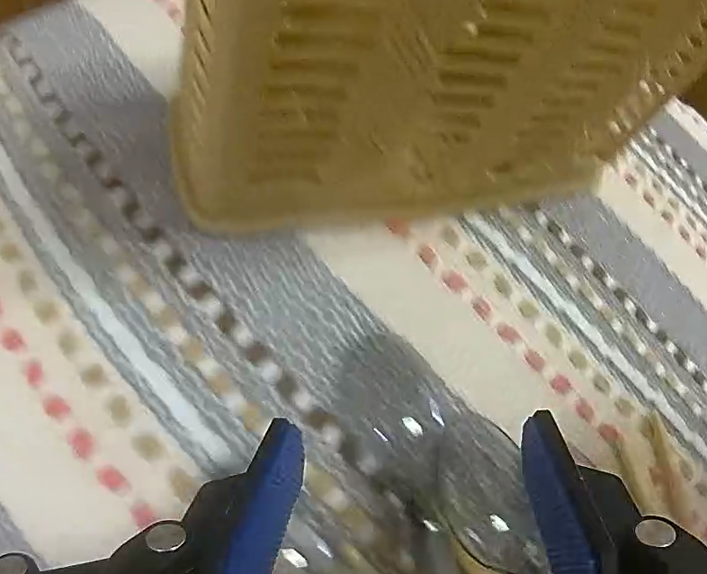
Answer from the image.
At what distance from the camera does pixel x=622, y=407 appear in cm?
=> Its depth is about 18.2 centimetres.
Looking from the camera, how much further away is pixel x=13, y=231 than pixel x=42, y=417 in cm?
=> My estimate is 2.1 centimetres.
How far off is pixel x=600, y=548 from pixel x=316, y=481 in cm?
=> Roughly 9.0 centimetres.
